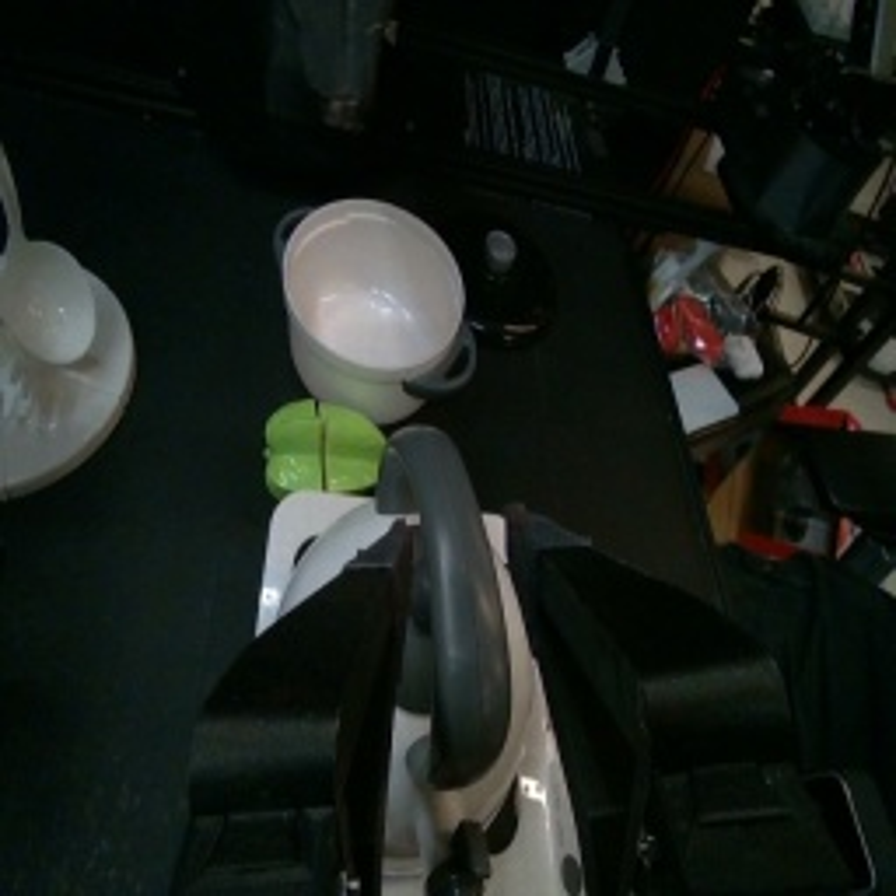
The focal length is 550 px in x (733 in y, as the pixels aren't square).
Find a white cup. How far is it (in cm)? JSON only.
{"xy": [365, 299], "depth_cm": 42.8}
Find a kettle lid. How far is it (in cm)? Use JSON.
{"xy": [509, 260], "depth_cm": 46.2}
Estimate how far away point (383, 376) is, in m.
0.331
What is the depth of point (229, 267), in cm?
41.6
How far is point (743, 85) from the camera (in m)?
0.683
